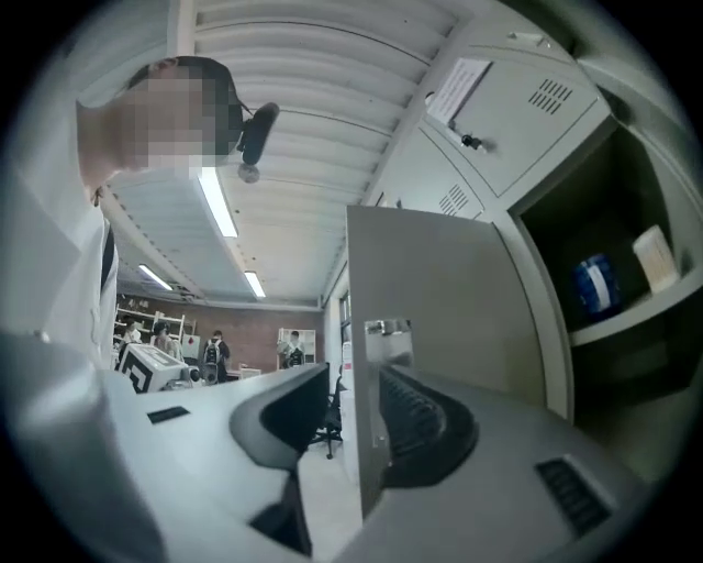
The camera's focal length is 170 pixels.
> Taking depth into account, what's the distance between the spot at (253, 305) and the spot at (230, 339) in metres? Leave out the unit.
1.16
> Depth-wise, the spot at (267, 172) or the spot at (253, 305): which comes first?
spot at (267, 172)
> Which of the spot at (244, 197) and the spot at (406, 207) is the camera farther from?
spot at (244, 197)
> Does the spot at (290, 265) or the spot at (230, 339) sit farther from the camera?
spot at (230, 339)
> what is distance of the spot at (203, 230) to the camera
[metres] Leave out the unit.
2.03
